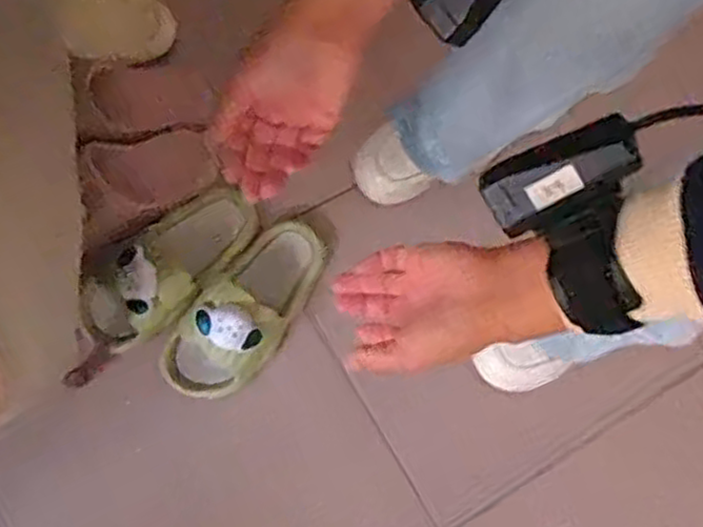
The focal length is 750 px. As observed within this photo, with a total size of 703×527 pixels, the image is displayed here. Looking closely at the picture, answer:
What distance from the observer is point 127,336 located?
823 millimetres

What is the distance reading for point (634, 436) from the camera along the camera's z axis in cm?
87.8

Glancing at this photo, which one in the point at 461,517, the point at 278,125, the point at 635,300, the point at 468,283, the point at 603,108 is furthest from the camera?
the point at 461,517

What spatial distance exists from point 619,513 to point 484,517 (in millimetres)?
150

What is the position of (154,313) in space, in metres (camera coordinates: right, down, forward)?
(-0.215, 0.055, 0.816)

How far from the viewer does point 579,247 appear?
36.4 cm

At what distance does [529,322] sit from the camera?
37.8 cm

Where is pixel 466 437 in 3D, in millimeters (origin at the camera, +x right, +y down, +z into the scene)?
(145, 218, 943)

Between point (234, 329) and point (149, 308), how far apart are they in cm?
9.4

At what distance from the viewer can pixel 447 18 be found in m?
0.38

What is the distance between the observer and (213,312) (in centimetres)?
79.8

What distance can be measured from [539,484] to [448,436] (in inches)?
5.02

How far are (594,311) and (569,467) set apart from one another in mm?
583

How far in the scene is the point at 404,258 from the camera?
48.1 cm

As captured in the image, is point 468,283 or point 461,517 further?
point 461,517

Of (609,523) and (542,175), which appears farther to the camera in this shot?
(609,523)

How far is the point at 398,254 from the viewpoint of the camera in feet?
1.60

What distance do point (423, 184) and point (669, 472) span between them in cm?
43.5

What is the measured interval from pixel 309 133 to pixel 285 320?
14.54 inches

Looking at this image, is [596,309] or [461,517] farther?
[461,517]

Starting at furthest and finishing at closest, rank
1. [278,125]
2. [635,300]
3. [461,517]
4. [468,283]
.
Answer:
[461,517]
[278,125]
[468,283]
[635,300]

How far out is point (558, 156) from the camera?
0.35 m

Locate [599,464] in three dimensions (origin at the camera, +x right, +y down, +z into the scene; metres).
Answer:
(0.288, 0.234, 0.875)
